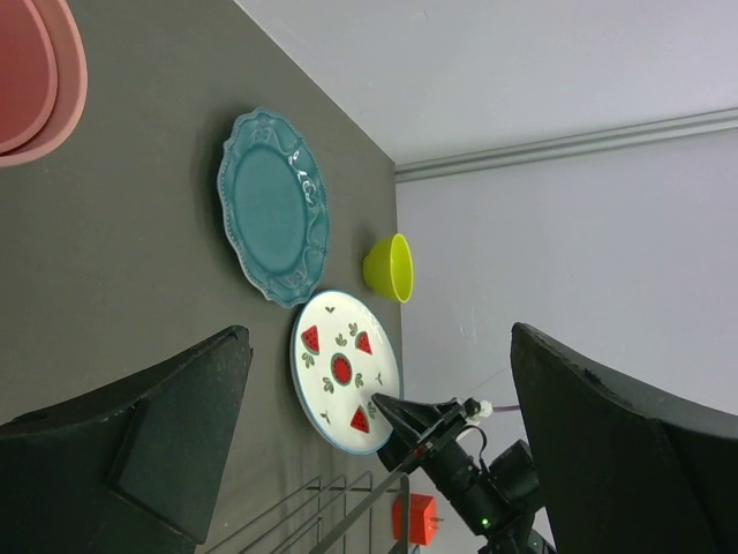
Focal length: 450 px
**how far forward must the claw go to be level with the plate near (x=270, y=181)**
About 308 millimeters.

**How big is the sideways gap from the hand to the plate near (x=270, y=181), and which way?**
Left 116 millimeters.

